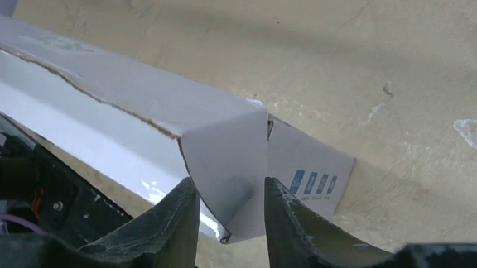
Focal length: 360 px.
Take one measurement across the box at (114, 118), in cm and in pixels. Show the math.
Actual span ~ 6.8 cm
Endpoints: (88, 164), (146, 64)
Apparent span = sqrt((146 - 88)**2 + (164 - 64)**2) = 116 px
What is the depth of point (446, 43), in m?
0.316
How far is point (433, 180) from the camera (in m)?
0.306
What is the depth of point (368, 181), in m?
0.332
